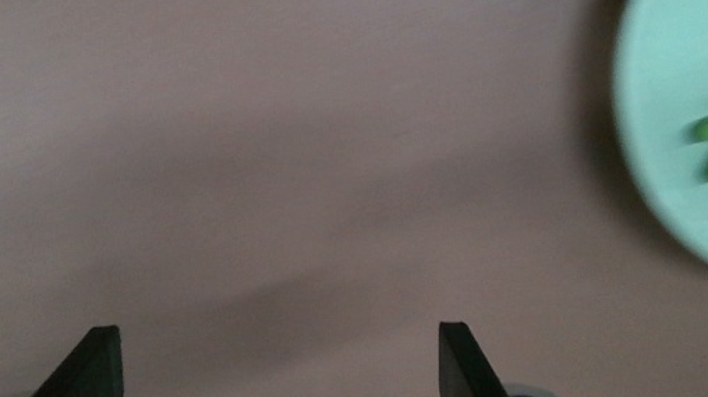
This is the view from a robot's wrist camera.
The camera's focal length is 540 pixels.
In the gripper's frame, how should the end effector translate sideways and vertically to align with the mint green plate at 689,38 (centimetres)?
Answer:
To line the gripper up with the mint green plate at 689,38 in its own frame, it should move 17.5 cm to the right and 9.4 cm up.
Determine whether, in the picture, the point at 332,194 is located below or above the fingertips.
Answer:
The point at 332,194 appears above the fingertips in the picture.
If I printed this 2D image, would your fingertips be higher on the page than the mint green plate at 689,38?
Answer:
No.
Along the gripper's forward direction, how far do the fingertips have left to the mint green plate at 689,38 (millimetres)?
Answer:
80 mm forward.
